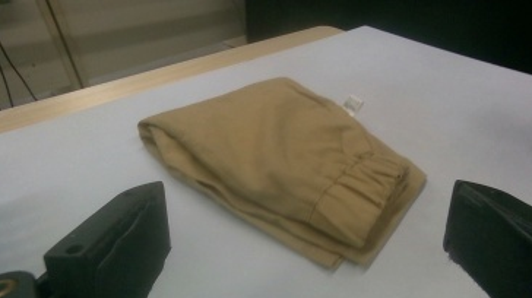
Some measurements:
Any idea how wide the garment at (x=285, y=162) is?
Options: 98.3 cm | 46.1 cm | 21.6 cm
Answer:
21.6 cm
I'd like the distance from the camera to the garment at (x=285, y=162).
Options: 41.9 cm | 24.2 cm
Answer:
24.2 cm
